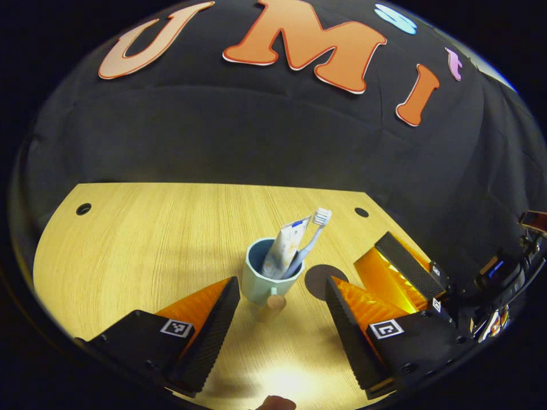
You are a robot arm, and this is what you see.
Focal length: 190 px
Question: The surface at (334,119) — depth?
Options: 45cm | 97cm
Answer: 45cm

Question: The surface at (222,171) vs the surface at (216,142), which is nearer the lens?
Options: the surface at (222,171) | the surface at (216,142)
Answer: the surface at (216,142)

Question: Has the surface at (332,198) got more than 30cm of space between it and the camera?
Options: No | Yes
Answer: Yes

Question: How much more remote from the camera is the surface at (322,200) than the surface at (327,84)?
Options: 47cm | 25cm
Answer: 25cm

Question: How far is the surface at (325,83) from me, looking through this camera?
Options: 131cm | 36cm | 69cm
Answer: 36cm

